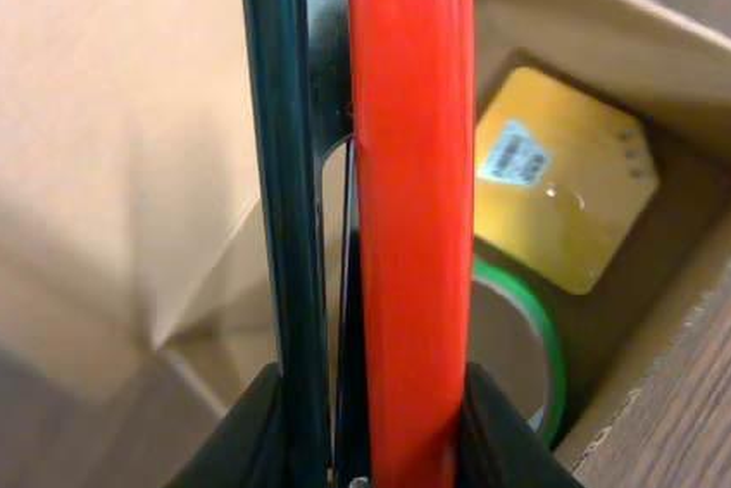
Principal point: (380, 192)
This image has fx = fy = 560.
(1) Where is the white barcode label located with respect to the camera? Answer as x, y, z in mm, with axes x right, y down, z forward.
Solution: (63, -15, 253)
